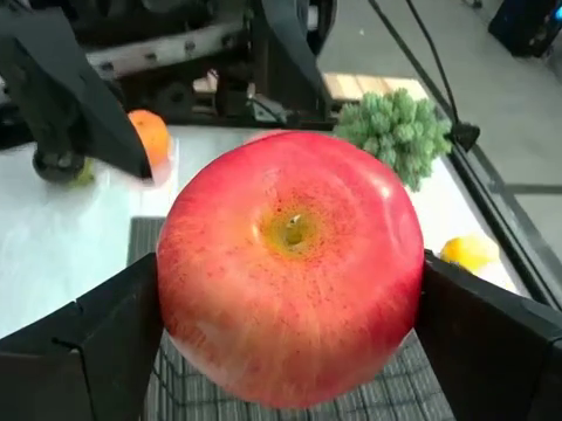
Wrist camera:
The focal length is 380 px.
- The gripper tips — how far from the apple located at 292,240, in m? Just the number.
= 0.026
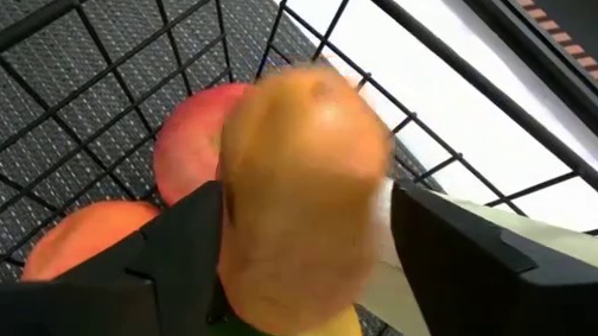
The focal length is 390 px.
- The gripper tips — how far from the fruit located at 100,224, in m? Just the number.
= 0.101
